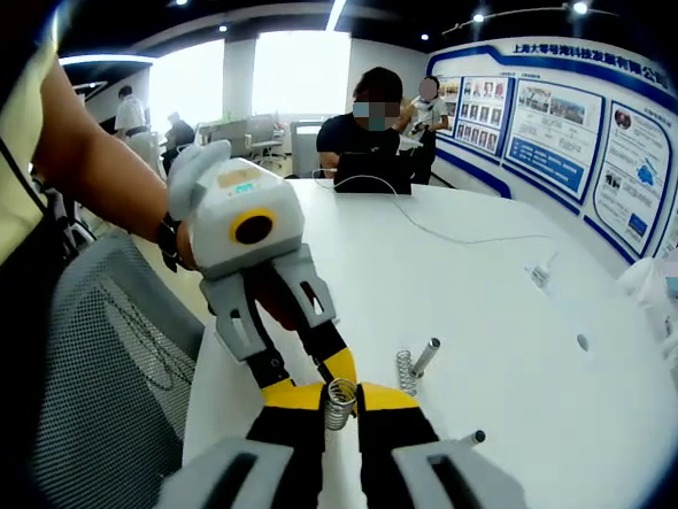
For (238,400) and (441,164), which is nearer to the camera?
(238,400)

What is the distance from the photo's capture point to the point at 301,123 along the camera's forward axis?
1314 millimetres

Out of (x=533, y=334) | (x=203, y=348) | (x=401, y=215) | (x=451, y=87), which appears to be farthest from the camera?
(x=451, y=87)

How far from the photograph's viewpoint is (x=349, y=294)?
0.329 m

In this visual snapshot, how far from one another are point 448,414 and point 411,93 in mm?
5077

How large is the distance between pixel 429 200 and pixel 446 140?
3.608 metres

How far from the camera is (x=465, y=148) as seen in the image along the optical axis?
295.0 cm

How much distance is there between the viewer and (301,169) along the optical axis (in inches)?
51.87

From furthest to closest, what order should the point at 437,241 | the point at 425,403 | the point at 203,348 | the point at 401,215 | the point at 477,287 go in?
the point at 401,215 > the point at 437,241 > the point at 477,287 > the point at 203,348 > the point at 425,403

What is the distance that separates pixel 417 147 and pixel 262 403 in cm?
245.8

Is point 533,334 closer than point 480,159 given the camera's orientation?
Yes

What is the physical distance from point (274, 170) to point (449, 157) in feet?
9.196

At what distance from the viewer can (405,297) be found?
332 millimetres

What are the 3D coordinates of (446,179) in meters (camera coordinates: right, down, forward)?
(1.768, -1.263, 3.606)

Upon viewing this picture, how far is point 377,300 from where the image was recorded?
323mm

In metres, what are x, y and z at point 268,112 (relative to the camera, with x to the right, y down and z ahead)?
(-1.294, -2.633, 3.758)

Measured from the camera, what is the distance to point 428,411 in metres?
0.192

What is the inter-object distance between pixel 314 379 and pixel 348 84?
15.669 ft

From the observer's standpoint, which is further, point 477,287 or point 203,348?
point 477,287

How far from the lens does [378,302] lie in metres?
0.319

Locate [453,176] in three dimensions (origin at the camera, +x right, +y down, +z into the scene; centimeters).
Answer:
(180.0, -126.6, 340.0)

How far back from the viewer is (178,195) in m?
0.115

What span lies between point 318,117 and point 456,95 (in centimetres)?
245.2
